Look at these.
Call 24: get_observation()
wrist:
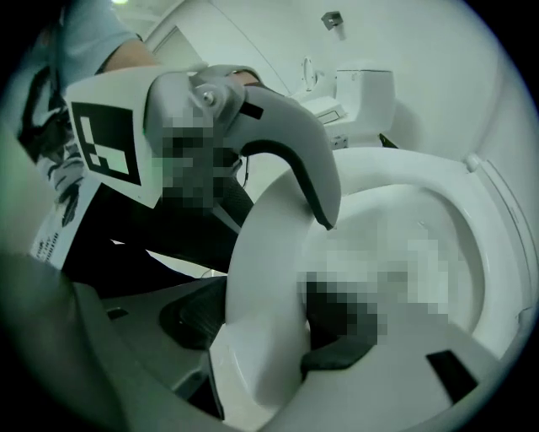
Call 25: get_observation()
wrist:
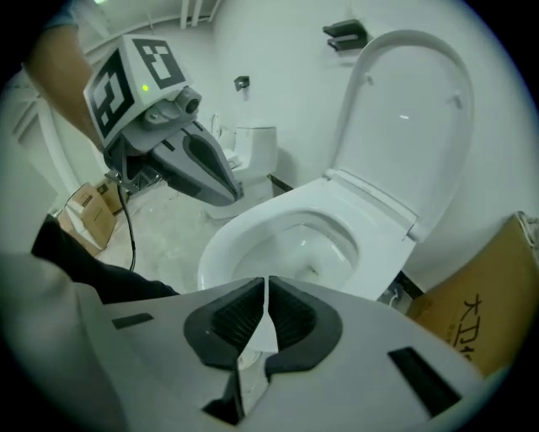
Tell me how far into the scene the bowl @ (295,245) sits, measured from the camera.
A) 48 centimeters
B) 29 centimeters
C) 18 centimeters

A

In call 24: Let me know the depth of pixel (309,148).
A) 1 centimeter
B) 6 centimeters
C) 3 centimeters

B

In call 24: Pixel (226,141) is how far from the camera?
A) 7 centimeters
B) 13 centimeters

A

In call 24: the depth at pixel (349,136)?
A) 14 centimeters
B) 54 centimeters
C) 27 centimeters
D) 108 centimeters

B

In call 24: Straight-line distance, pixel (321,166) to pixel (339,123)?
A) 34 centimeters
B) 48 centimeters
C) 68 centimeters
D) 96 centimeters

C

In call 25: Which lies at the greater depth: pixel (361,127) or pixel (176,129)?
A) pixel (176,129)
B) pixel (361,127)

B

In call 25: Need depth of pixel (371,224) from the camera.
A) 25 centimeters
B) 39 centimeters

A

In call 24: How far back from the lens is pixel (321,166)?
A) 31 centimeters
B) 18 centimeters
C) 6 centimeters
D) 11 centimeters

C

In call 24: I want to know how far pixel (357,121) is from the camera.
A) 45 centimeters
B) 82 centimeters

A

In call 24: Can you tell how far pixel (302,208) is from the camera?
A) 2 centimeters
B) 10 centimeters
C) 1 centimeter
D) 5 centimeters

B

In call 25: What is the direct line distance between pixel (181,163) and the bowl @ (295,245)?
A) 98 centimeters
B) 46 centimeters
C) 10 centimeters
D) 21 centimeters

B

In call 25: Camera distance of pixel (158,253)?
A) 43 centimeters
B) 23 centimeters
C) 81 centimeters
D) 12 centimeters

C

